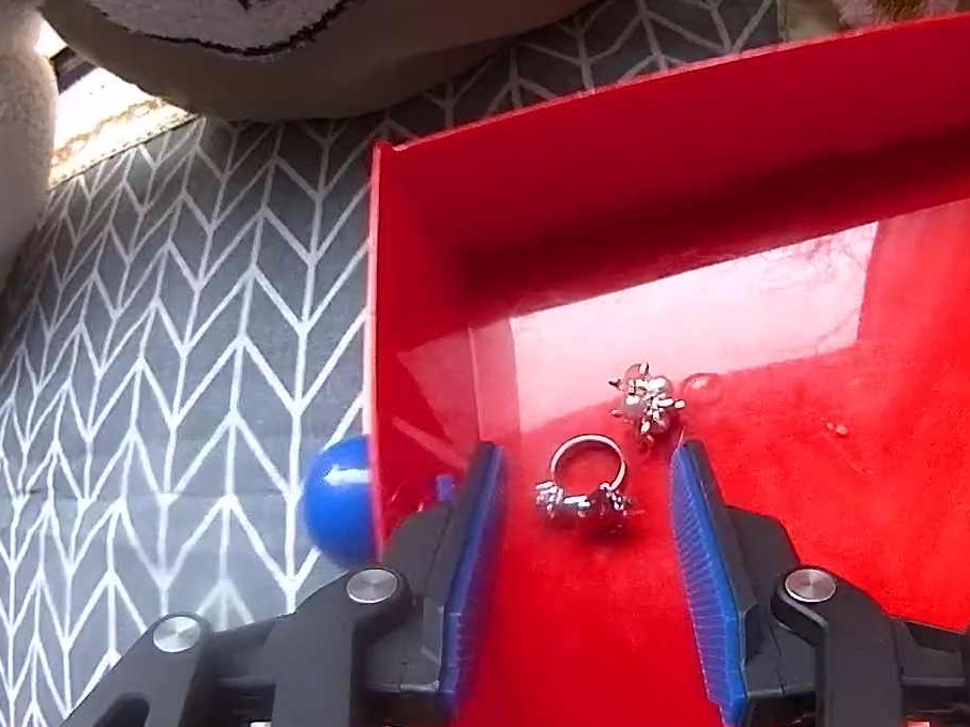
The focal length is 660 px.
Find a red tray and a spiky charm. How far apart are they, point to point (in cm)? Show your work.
Red tray: at (421, 229), depth ≈ 18.0 cm
Spiky charm: at (646, 403), depth ≈ 17.2 cm
Offset across the image ≈ 7.8 cm
Depth offset = 18.0 - 17.2 = 0.8 cm
Distance = √(offset across the image² + depth offset²) = √(7.8² + 0.8²) = 7.8 cm
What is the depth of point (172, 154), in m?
0.295
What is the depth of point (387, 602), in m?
0.073
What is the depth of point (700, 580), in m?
0.087
